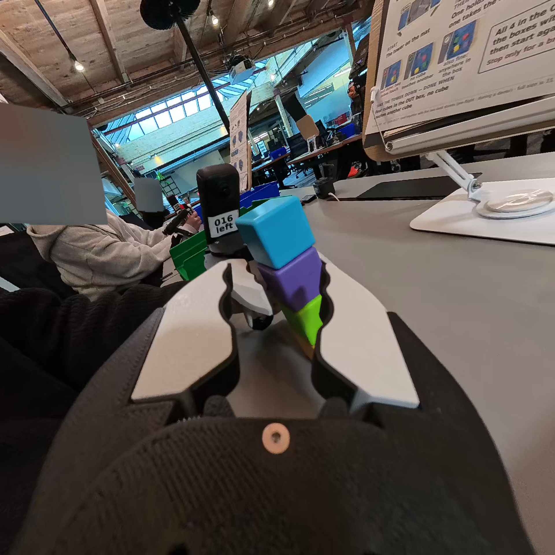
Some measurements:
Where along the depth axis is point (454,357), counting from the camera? ~0.20 meters
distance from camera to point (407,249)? ~0.35 meters
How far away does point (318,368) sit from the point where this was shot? ~0.07 meters
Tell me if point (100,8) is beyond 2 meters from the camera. Yes
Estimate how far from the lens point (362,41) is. ~1.72 meters
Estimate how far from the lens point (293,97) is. ~2.45 meters
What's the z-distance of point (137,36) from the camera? ~3.99 meters
